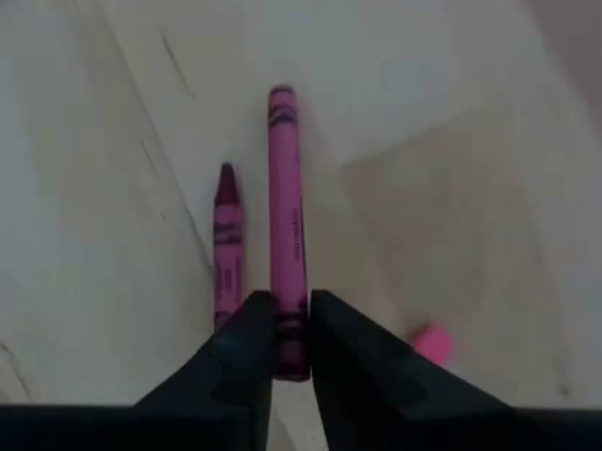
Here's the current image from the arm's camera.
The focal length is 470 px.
The pink crayon at <283, 213> and the darker crayon at <227, 240> are 34 millimeters apart.
Comparing the spot at <52, 71> with the pink crayon at <283, 213>, the object at greater depth is the spot at <52, 71>.
The distance from the camera to the darker crayon at <227, 240> comes out to 137 millimeters.
The spot at <306, 89> has a depth from the camera of 139 millimeters.
The real-world distance between the spot at <548, 187> and the spot at <16, 144> is approximately 162 millimeters.
